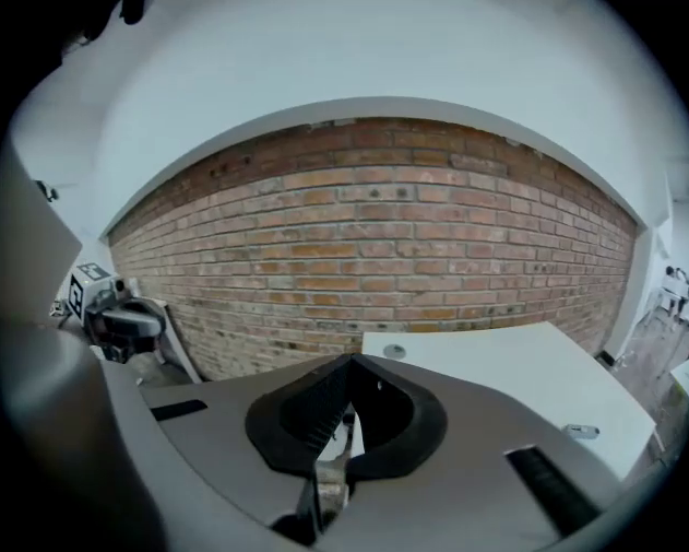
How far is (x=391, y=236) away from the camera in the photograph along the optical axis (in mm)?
499

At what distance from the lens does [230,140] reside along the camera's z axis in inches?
15.47

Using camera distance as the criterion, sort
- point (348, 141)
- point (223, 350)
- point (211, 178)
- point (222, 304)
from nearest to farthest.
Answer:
point (348, 141) < point (211, 178) < point (222, 304) < point (223, 350)

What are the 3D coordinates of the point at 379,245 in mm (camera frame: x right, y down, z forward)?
(111, -97, 512)

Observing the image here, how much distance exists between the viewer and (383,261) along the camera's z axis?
526 mm

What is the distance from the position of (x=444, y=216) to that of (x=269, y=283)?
665 millimetres

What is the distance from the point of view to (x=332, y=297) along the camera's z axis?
23.18 inches

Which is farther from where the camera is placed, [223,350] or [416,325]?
[223,350]

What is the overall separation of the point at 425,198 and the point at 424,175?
72mm

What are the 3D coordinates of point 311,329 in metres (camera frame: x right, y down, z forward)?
(-0.133, 0.217, 0.644)

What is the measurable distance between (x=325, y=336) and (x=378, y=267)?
34.9 cm

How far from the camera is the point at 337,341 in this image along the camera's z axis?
64.4cm

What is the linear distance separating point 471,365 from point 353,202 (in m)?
0.574

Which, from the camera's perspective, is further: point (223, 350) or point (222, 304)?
point (223, 350)

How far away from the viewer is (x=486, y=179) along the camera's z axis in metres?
0.395

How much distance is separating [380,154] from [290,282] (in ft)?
1.721

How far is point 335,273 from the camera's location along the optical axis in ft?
1.837

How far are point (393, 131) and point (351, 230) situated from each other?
0.343 meters

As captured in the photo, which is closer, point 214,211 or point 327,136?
point 327,136

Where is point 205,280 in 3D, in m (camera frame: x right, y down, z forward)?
(-0.669, 0.020, 0.664)

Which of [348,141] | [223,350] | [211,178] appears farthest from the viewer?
[223,350]

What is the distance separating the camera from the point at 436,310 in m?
0.550

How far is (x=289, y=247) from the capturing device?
55.6cm
